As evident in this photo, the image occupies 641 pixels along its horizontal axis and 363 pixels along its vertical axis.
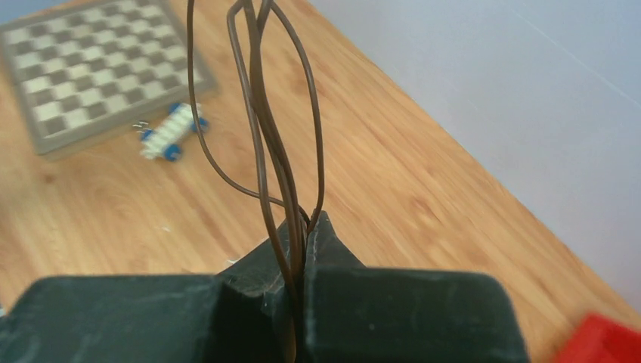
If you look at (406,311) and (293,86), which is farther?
(293,86)

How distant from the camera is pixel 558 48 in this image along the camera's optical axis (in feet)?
1.283

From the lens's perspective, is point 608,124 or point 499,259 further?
point 499,259

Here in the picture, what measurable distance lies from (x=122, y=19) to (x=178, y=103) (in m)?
0.223

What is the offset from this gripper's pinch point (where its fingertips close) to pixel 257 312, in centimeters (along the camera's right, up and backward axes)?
(-0.3, -0.1, 10.2)

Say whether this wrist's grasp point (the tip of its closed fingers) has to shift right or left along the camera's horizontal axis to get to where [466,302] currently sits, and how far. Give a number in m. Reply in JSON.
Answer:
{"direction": "right", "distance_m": 0.020}

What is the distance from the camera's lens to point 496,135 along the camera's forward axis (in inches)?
20.89

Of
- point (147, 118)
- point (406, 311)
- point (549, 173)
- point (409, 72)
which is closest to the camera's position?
point (406, 311)

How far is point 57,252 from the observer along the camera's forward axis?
1.471 feet

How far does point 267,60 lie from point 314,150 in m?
0.216

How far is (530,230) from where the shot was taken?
546mm

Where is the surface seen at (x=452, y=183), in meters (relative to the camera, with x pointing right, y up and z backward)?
(0.236, -0.007, -0.565)

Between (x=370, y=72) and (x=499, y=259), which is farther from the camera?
(x=370, y=72)

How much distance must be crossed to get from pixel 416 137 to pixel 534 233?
25.7cm

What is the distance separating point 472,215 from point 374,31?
37.8 cm

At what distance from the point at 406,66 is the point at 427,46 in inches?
2.61

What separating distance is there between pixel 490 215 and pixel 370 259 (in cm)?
22.9

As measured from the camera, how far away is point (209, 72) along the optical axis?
57.3 cm

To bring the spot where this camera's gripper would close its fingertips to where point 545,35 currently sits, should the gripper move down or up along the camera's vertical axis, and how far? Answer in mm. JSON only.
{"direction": "up", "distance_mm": 196}

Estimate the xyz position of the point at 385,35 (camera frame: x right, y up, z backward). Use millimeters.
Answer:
(126, 265, -593)

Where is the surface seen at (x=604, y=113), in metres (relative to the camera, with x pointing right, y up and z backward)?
(0.351, 0.081, -0.393)

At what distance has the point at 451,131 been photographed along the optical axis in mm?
601

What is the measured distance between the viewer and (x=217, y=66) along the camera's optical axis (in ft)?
2.000

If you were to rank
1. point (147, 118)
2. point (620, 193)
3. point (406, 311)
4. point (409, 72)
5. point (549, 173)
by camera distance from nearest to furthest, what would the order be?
1. point (406, 311)
2. point (620, 193)
3. point (549, 173)
4. point (147, 118)
5. point (409, 72)

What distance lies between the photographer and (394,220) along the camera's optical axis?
1.723 ft

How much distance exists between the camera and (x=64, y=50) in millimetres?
557

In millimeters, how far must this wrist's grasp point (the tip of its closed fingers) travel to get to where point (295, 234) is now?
41
